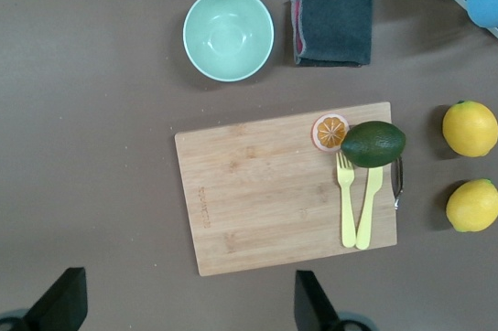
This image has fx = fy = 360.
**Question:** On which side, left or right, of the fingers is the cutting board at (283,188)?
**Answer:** right

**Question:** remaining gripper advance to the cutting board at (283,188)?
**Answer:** 15.1 inches

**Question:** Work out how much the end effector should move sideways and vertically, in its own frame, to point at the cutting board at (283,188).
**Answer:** right: 4.6 inches / down: 1.8 inches

